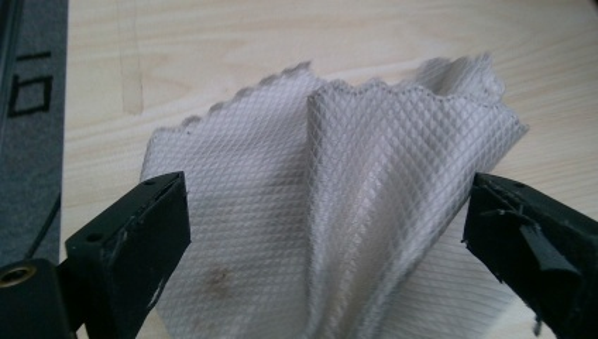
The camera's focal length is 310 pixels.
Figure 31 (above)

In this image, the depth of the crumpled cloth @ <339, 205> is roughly 9.5 cm.
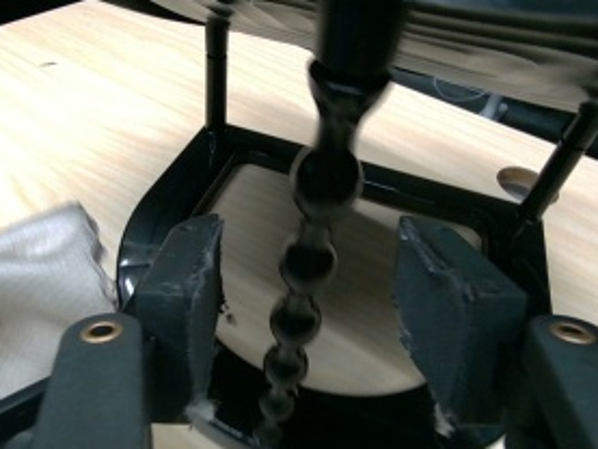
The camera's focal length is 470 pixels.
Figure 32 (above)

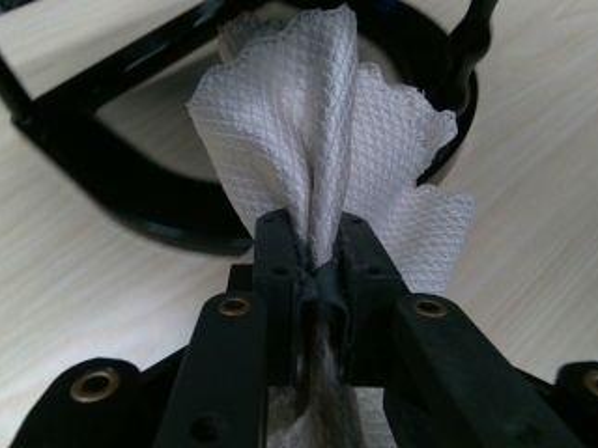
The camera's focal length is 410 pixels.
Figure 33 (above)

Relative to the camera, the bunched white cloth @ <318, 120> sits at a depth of 9.8 cm.
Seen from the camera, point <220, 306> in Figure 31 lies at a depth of 10.0 cm.
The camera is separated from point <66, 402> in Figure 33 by 5.4 cm.
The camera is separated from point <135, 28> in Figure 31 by 16.1 cm.
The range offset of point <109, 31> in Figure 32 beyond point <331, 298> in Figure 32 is 22.5 cm.
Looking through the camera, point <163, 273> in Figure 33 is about 19.8 cm away.
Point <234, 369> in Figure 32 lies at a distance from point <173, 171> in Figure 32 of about 16.2 cm.
